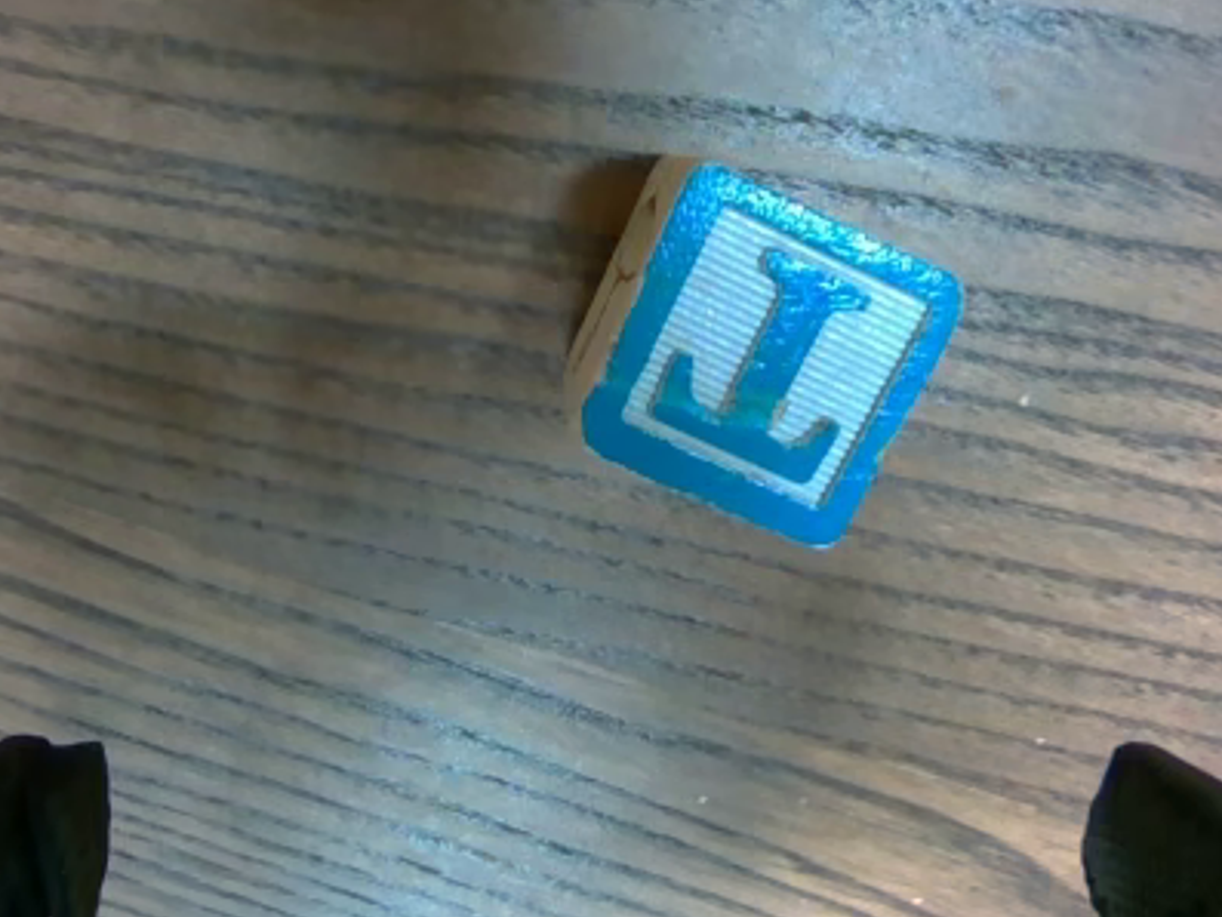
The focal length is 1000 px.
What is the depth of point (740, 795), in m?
0.144
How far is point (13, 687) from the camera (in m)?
0.138
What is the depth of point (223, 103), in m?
0.117
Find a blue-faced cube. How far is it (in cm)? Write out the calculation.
Location: (764, 330)
Opposite edges: (688, 494), (819, 215)
Span in pixels = √((819 - 688)² + (494 - 215)²) = 308 px
Physical span ≈ 2.9 cm
Distance from the camera = focal length · physical span / span in pixels = 1000 · 2.9 / 308 = 9.4 cm
